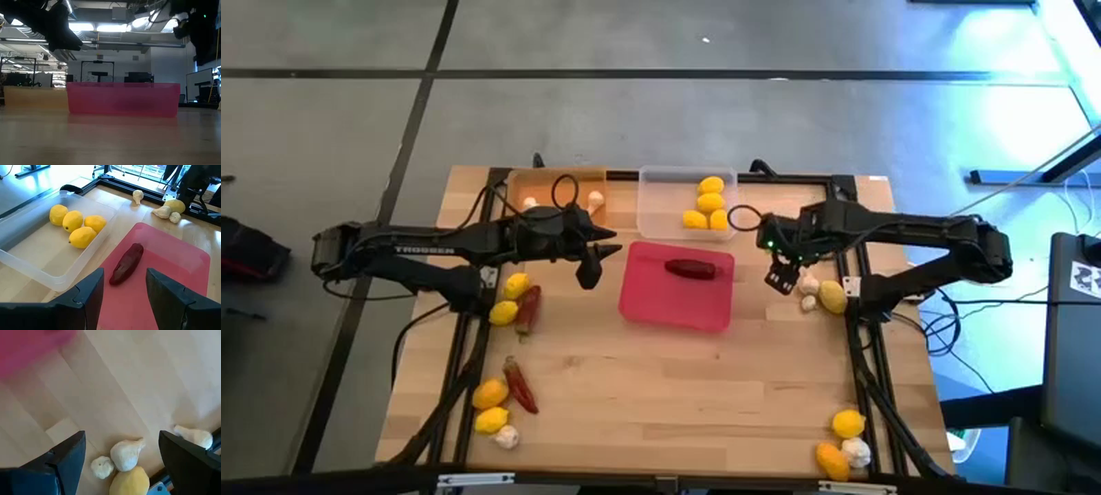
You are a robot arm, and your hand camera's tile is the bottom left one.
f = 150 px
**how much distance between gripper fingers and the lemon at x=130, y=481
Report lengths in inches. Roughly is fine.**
6 in.

